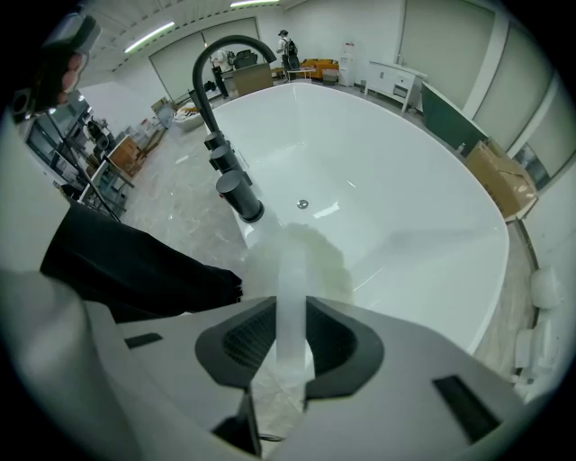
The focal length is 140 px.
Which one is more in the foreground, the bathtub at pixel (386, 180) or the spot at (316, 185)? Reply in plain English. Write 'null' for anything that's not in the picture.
In the depth comparison of the bathtub at pixel (386, 180) and the spot at (316, 185), the closer one is the bathtub at pixel (386, 180).
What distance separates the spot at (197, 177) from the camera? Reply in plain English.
The camera depth at the spot at (197, 177) is 1193 mm.
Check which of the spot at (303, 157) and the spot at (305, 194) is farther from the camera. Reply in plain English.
From the camera's viewpoint, the farther of the spot at (303, 157) and the spot at (305, 194) is the spot at (303, 157).
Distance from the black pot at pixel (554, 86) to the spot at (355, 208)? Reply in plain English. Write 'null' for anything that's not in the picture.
null
